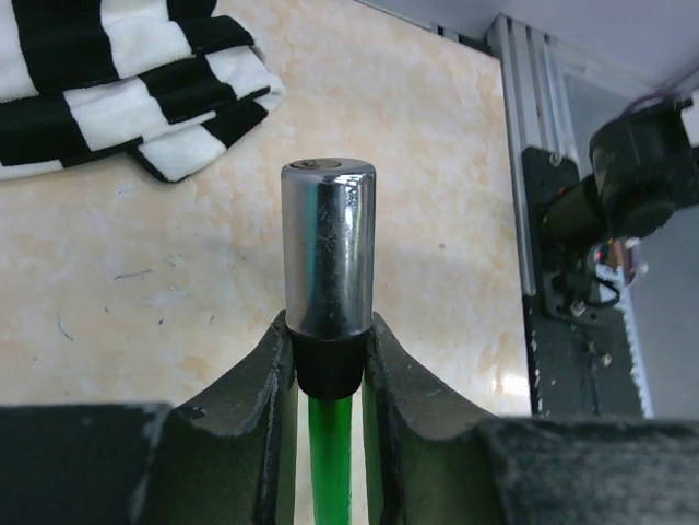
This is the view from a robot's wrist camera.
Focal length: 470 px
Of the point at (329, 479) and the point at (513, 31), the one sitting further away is the point at (513, 31).
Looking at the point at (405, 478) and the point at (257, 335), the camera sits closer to the point at (405, 478).
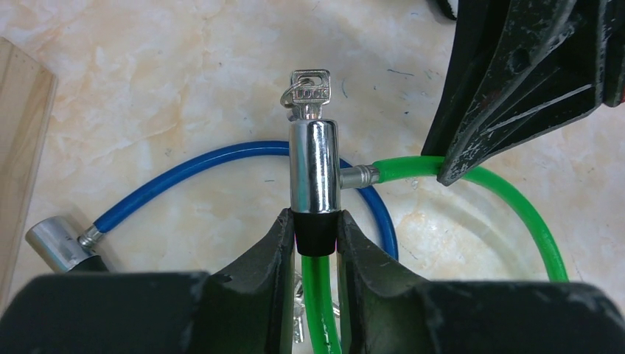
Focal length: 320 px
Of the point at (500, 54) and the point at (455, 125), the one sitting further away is the point at (455, 125).
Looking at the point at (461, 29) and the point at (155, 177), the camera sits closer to the point at (461, 29).
